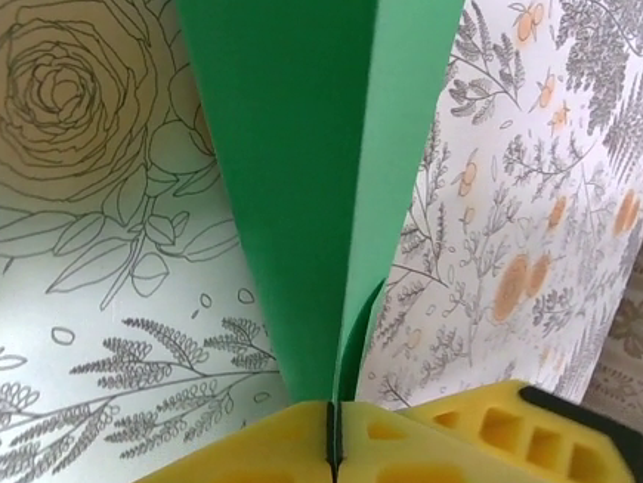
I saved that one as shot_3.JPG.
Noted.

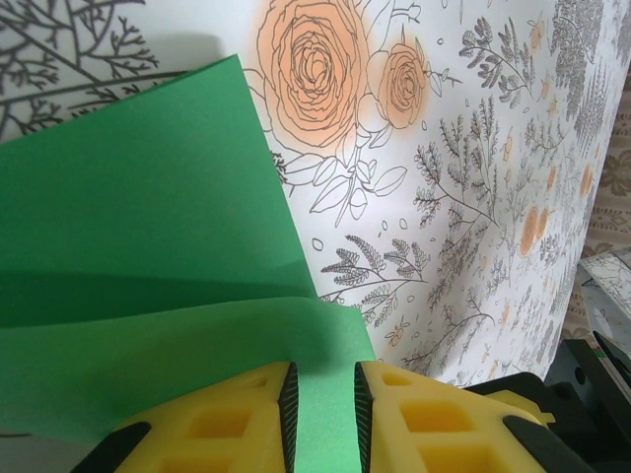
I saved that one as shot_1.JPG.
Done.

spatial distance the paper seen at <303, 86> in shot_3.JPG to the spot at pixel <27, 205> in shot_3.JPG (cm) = 5
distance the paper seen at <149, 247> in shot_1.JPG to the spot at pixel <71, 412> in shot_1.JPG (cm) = 3
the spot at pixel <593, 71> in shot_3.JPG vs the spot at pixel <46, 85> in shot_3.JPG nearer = spot at pixel <46, 85> in shot_3.JPG
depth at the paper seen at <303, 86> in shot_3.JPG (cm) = 9
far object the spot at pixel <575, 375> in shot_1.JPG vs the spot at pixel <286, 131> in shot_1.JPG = spot at pixel <575, 375> in shot_1.JPG
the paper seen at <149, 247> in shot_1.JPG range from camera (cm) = 7
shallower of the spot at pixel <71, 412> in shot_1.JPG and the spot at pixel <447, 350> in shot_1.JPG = spot at pixel <71, 412> in shot_1.JPG
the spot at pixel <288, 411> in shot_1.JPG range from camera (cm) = 8
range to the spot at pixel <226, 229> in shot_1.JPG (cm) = 8
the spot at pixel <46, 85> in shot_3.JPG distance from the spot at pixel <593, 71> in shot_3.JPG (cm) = 28
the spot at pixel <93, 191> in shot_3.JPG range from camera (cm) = 11
